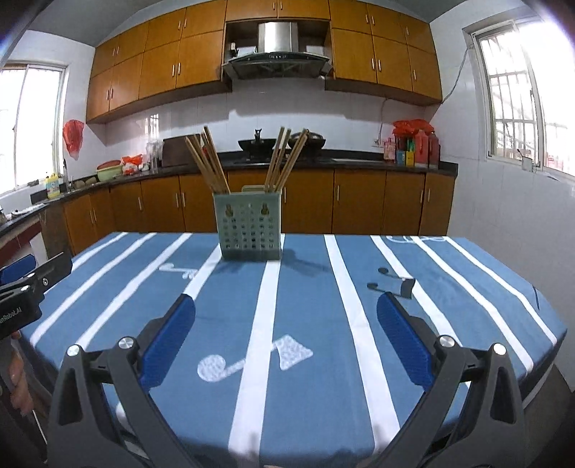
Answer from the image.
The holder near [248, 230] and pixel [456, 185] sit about 6.4ft from each other.
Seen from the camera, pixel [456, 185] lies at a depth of 4.9ft.
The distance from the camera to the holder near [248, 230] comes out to 1.4ft.
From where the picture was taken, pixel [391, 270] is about 1.3ft away.
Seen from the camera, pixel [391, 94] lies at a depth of 5.3ft.
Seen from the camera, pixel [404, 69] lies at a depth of 4.4ft.
